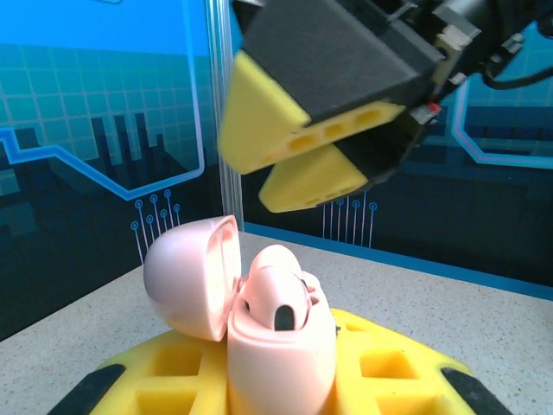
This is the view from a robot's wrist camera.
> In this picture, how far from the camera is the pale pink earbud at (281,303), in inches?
around 2.3 in
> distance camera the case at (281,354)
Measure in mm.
around 53 mm
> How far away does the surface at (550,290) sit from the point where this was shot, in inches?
around 22.5 in
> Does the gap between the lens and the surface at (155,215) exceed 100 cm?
no
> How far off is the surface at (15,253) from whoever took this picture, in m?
around 0.491 m
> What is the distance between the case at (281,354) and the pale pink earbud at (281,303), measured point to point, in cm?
around 0.8 cm
